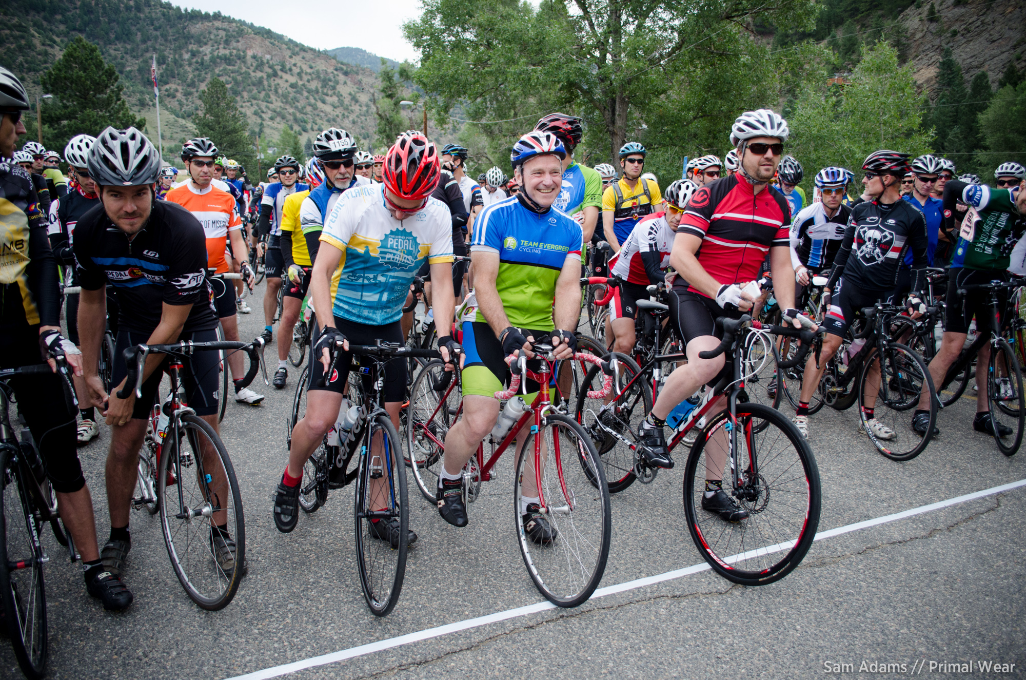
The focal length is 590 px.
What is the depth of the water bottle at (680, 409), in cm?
394.9
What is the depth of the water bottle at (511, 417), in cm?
326.8
